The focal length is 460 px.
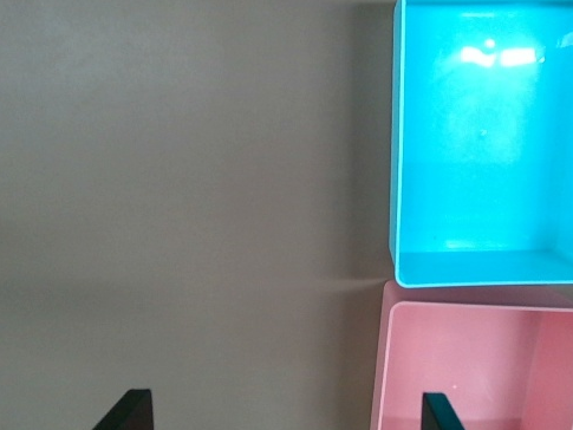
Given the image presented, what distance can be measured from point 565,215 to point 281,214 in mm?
311

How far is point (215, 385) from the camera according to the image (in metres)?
0.57

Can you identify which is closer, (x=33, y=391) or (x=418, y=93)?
(x=418, y=93)

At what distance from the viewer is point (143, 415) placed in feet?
0.47

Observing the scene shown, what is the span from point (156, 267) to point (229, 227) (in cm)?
9.9

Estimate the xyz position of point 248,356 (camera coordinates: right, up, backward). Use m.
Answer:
(-0.045, -0.171, -0.550)

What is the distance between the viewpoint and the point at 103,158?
0.49m

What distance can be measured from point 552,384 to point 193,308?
0.42 meters

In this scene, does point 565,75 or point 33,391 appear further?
point 33,391

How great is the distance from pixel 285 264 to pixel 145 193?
16.6cm

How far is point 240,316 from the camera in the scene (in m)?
0.53

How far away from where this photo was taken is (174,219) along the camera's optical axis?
0.50 meters

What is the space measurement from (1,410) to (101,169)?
36.5 cm

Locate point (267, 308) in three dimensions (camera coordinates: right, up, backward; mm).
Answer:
(-21, -109, -528)

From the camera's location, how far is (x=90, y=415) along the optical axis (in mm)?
597

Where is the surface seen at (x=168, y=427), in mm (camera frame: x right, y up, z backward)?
(-153, -276, -593)

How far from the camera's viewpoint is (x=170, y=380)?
571mm

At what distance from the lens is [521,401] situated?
21.06 inches

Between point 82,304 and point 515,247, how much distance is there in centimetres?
51.1

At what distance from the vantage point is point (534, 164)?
48.5 centimetres

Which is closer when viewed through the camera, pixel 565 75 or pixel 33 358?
pixel 565 75
